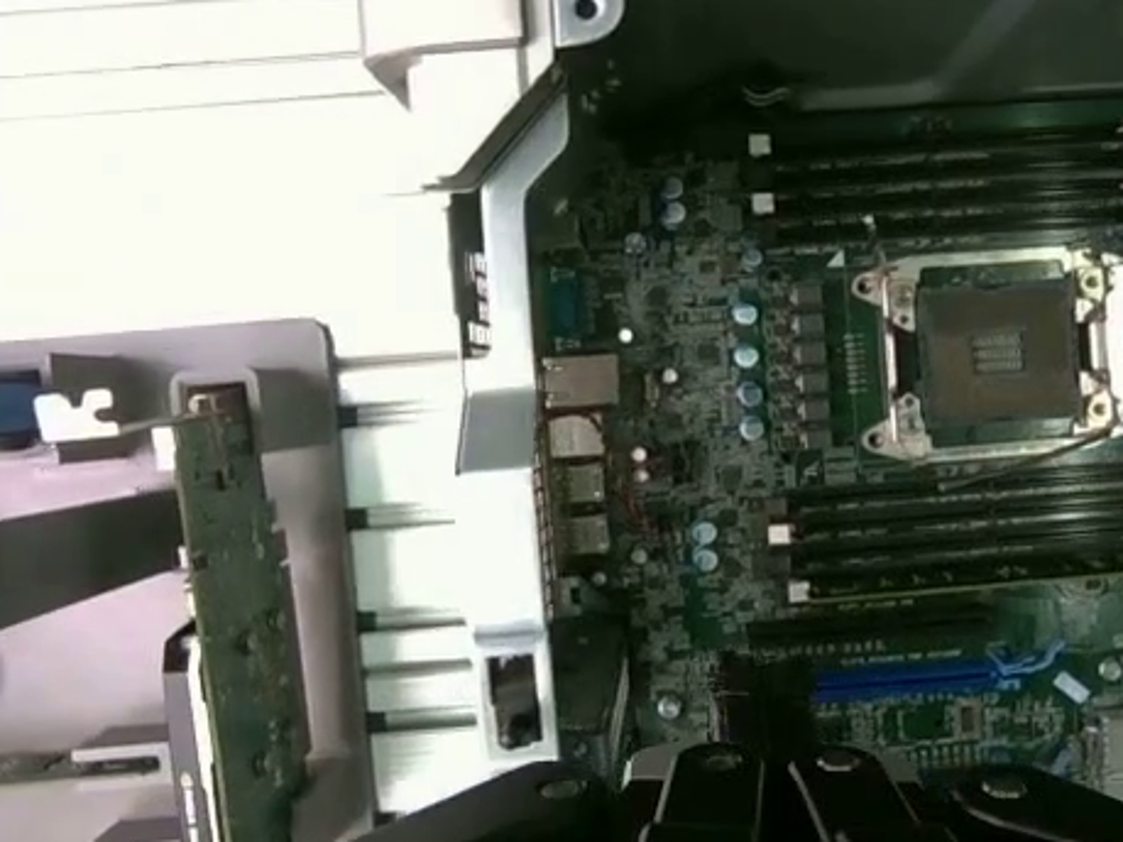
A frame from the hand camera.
how wide would u say the square CPU socket is
Roughly is fine. 6 centimetres
Depth to the square CPU socket, please. Roughly is fine. 35 centimetres
